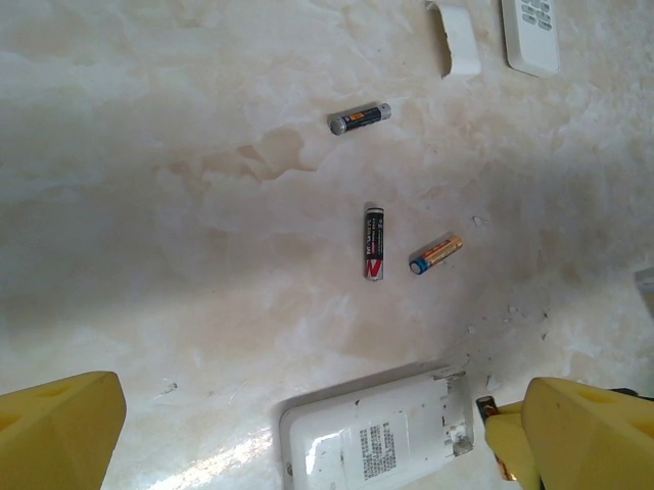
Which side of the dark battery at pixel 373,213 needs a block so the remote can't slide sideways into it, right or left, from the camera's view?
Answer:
right
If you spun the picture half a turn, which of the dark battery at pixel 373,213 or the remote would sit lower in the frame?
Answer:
the remote
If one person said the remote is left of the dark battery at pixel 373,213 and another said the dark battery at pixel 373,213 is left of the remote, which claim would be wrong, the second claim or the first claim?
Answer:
the first claim
